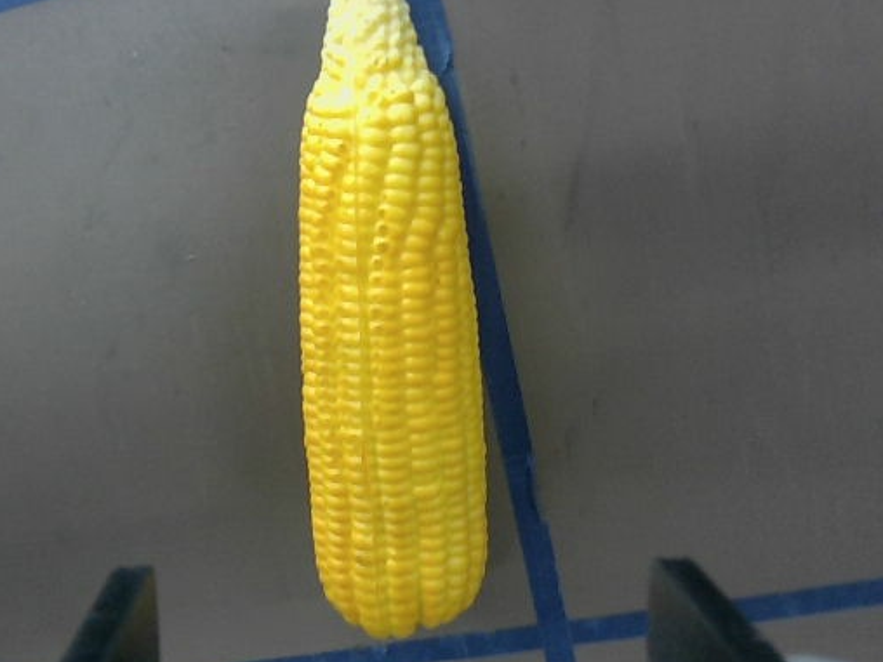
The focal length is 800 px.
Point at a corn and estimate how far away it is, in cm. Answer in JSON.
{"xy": [391, 390], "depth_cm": 20.8}
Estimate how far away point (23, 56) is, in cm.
24.3
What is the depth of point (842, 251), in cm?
22.9
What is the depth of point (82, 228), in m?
0.255
